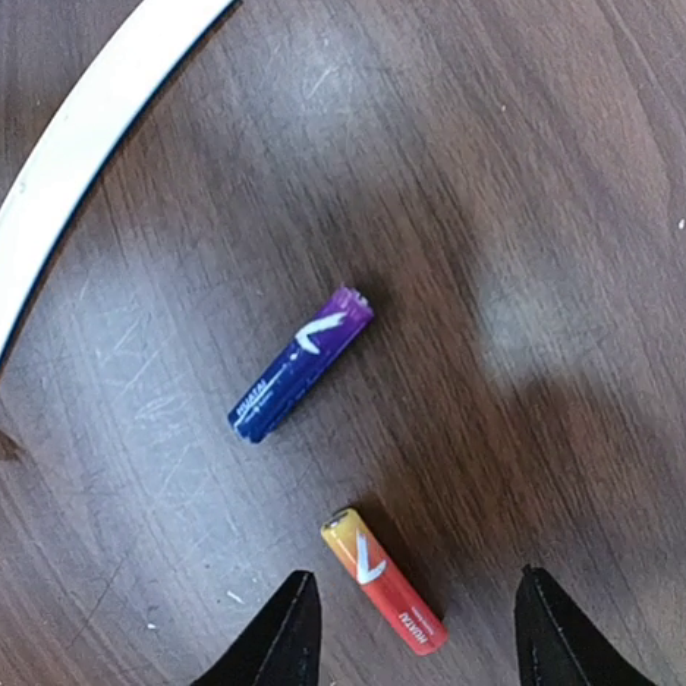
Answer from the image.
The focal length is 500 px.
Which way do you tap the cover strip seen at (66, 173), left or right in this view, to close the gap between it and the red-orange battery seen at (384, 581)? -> Right.
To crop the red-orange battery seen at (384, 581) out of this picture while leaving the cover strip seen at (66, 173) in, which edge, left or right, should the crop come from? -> Right.
